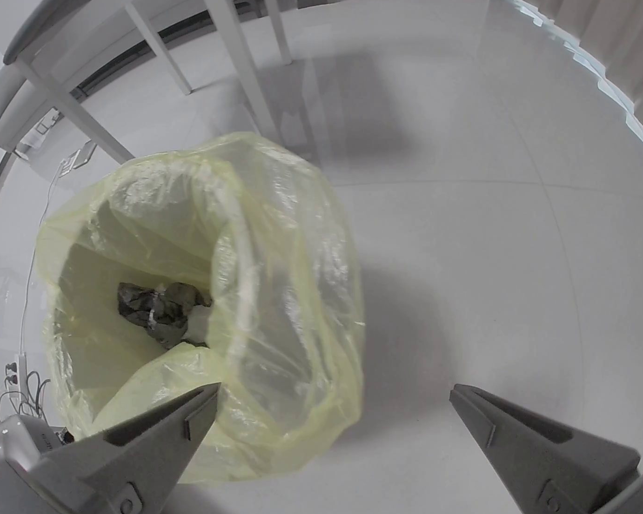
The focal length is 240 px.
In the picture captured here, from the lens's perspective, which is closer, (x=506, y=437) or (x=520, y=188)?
(x=506, y=437)

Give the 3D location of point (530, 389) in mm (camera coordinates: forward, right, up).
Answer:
(252, 312, -197)

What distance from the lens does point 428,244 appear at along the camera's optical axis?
354mm

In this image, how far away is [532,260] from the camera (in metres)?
0.313

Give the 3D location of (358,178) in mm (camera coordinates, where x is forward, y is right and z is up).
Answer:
(413, 64, 139)

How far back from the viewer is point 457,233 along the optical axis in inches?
13.82

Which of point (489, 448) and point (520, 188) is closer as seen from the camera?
point (489, 448)

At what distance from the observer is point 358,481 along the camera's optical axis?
0.258 m

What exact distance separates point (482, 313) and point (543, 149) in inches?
16.05

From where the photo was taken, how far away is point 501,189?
14.19 inches

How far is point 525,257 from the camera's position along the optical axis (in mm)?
317

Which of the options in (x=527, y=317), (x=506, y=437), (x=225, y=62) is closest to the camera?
(x=506, y=437)

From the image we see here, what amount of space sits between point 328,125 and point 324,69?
9.25 inches

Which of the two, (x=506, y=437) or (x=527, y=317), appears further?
(x=527, y=317)

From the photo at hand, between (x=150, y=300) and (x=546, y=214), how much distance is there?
0.616 m

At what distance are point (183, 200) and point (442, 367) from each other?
14.10 inches

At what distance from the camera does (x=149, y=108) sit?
2.201 feet

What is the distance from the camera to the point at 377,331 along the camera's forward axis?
1.073ft

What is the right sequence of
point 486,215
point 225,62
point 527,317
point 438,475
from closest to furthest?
1. point 438,475
2. point 527,317
3. point 486,215
4. point 225,62

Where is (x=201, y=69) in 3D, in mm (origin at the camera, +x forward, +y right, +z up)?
(692, -435, 672)

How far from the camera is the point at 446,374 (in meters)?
0.289

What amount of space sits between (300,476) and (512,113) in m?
0.830

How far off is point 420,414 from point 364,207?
32.9 centimetres
